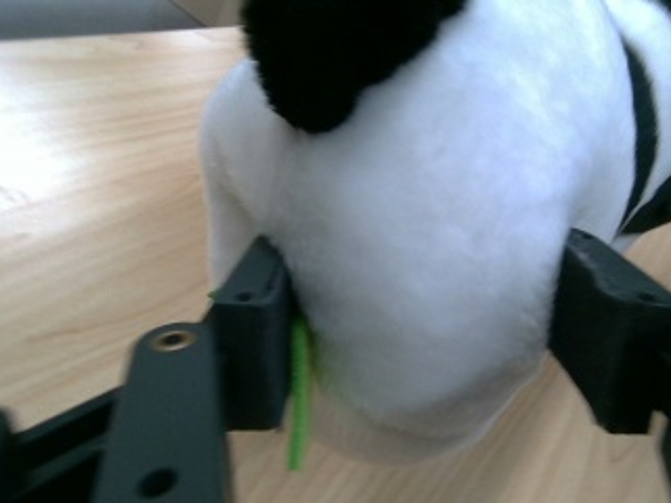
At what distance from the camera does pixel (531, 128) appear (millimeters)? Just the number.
94

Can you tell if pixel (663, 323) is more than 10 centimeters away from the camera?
No.

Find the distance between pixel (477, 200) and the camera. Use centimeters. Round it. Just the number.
9

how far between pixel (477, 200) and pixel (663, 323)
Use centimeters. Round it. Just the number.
4

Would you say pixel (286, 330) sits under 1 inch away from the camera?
No.

